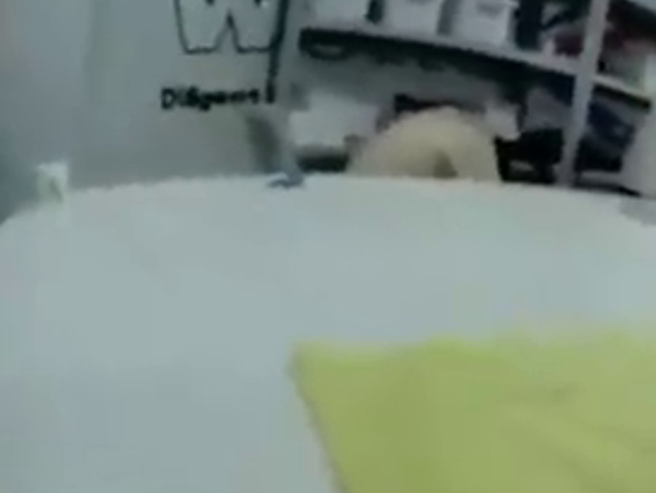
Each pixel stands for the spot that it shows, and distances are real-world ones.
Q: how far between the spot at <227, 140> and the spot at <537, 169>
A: around 1.70 metres
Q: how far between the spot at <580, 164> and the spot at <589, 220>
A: around 2.03 metres
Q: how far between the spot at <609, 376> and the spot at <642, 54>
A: around 3.21 metres
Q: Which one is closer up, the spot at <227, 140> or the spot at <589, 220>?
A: the spot at <589, 220>
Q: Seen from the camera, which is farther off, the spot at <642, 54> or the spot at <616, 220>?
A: the spot at <642, 54>
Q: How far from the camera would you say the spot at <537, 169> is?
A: around 2.60 metres
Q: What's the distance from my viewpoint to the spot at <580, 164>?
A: around 2.70 metres
